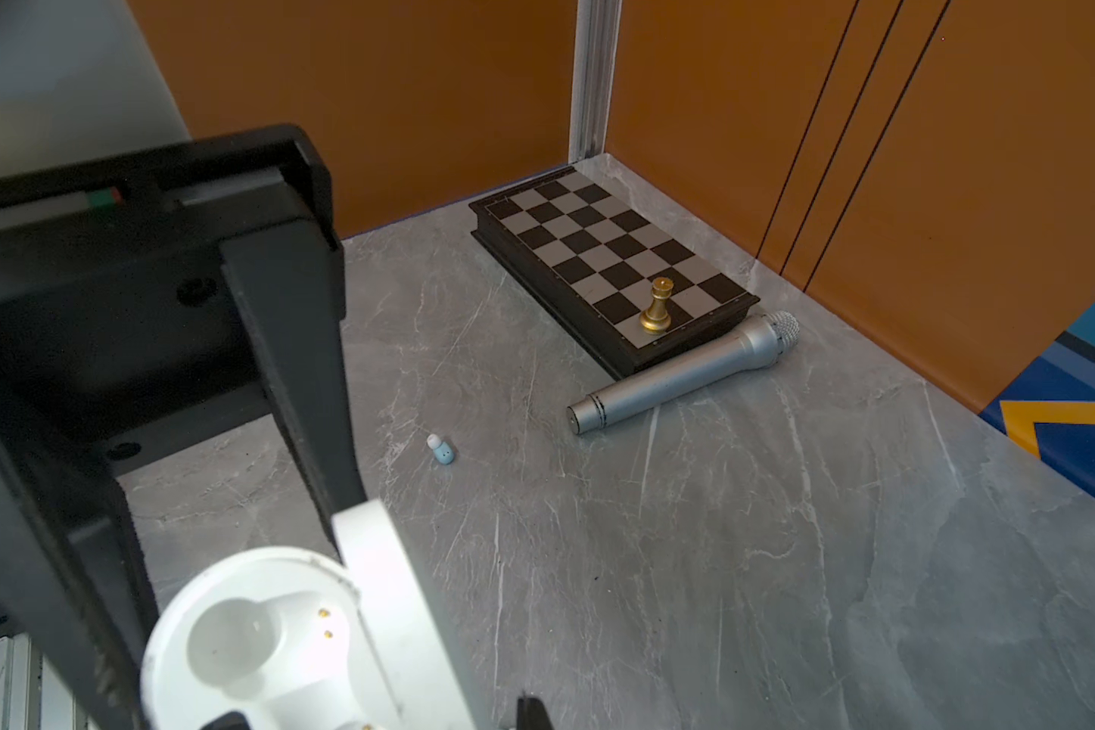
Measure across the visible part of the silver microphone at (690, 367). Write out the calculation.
Physical size: about 22.8 cm
Endpoints: (571, 412), (798, 327)
Size in pixels = sqrt((798 - 571)^2 + (412 - 327)^2) = 242 px
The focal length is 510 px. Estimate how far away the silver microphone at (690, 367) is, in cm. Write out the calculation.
Depth = focal length * physical size / size in pixels = 510 * 22.8 / 242 = 48.0 cm
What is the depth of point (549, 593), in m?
0.378
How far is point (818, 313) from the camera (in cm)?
54.5
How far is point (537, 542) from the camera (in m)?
0.403
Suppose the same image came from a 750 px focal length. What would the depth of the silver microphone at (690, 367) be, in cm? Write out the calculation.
Depth = focal length * physical size / size in pixels = 750 * 22.8 / 242 = 70.7 cm
